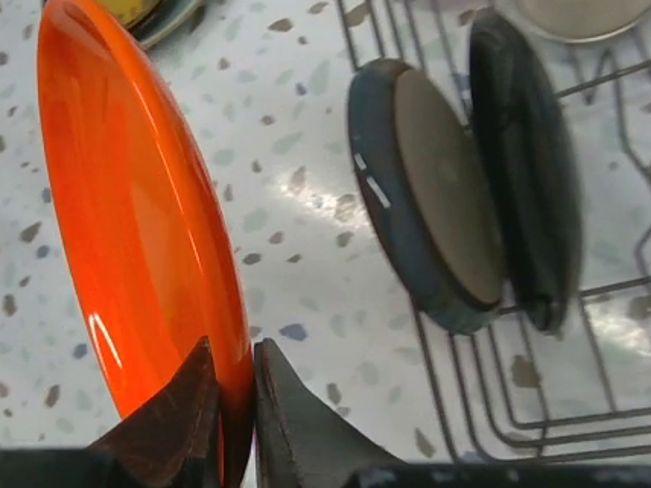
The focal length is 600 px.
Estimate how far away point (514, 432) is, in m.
0.327
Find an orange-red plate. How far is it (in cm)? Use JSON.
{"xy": [143, 231], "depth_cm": 18.8}
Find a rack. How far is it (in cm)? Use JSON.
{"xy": [622, 386], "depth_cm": 30.7}
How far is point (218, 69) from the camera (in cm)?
46.2
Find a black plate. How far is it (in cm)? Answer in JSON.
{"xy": [552, 186], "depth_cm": 21.1}
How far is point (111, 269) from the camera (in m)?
0.219
